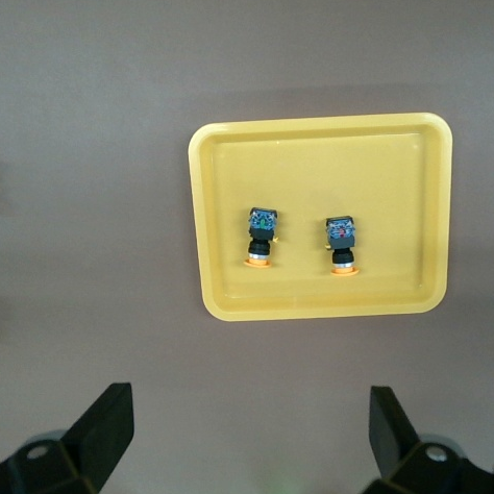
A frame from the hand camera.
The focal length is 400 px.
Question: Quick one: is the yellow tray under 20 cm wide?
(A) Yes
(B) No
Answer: (B) No

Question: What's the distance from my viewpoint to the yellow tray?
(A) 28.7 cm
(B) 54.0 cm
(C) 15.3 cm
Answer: (B) 54.0 cm

